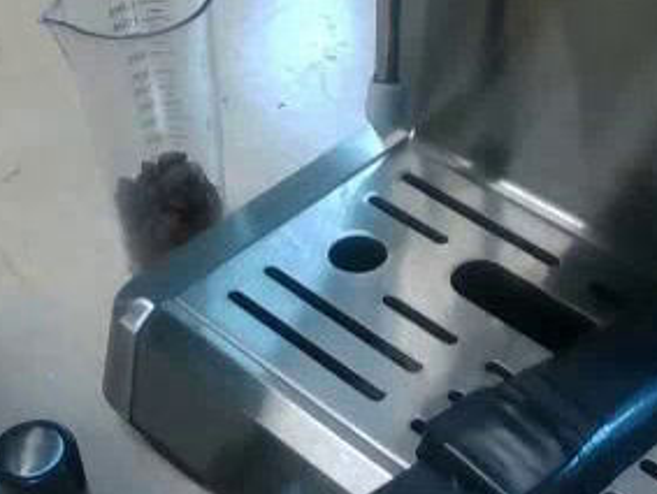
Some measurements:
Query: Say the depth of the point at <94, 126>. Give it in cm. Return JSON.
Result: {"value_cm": 50.0}
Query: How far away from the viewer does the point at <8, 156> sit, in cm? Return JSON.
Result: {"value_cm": 59.6}
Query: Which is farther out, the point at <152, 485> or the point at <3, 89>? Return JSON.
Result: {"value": "point at <3, 89>"}
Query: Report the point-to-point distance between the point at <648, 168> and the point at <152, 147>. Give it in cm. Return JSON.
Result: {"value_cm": 16.5}
